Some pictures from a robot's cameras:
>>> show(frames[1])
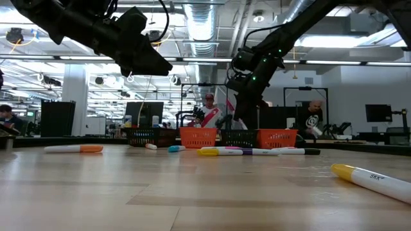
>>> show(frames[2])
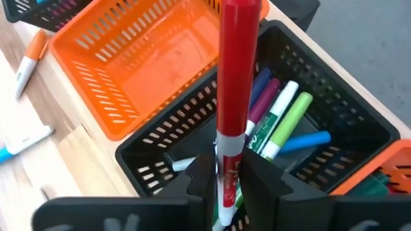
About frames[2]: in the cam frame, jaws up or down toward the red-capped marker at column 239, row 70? To point straight at the red-capped marker at column 239, row 70, the robot's hand shifts in its camera picture up.
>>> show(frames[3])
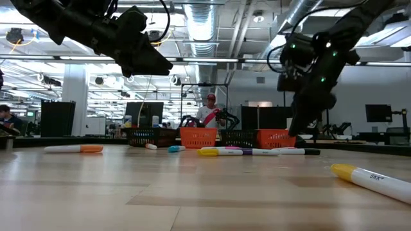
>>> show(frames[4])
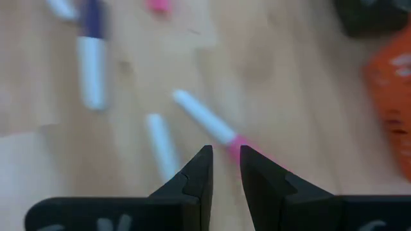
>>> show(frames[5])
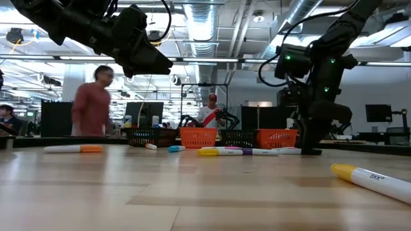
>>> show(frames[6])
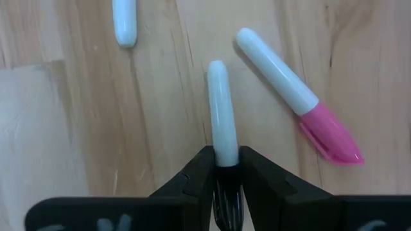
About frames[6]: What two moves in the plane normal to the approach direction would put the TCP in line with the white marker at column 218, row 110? For a straight-on approach to the white marker at column 218, row 110, shift the end effector 1 centimeter to the left and 3 centimeters up.
